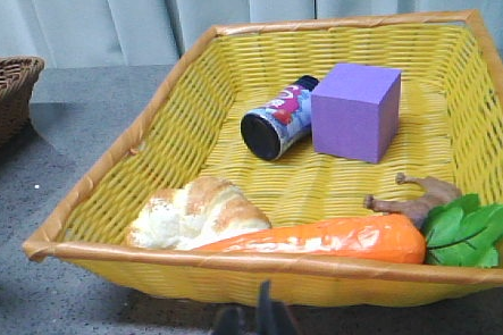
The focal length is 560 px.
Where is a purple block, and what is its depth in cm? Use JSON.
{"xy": [354, 101], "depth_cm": 44.8}
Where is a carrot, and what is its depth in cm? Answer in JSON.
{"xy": [387, 237], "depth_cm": 29.9}
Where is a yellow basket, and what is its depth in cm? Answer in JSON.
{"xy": [466, 134], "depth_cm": 44.9}
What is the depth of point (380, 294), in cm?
30.6
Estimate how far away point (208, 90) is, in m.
0.565
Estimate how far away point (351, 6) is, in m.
0.709
